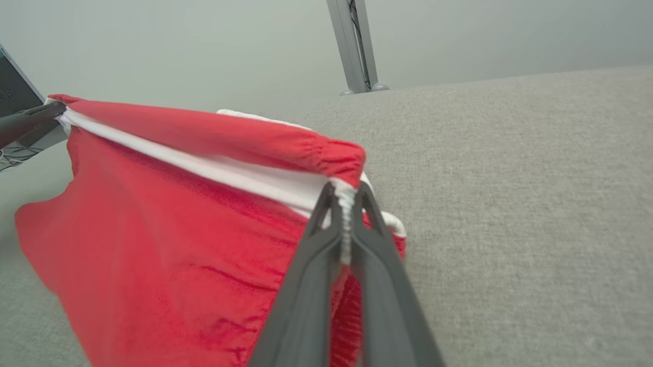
### Estimate the camera's range to the red cloth seen at (167, 263).
[A] 1.4 inches
[B] 3.0 inches
[C] 14.6 inches
[D] 6.7 inches
[D]

### Looking at this photo, would you say the surface at (442, 97) is nearer to the camera than the surface at (569, 270)?
[A] Yes
[B] No
[B]

### In this picture, how far from the camera is the surface at (107, 0)?
[A] 27.0 inches
[B] 17.6 inches
[A]

### Given 4 inches, is the surface at (450, 184) nearer the camera than that?
[A] No
[B] Yes
[A]

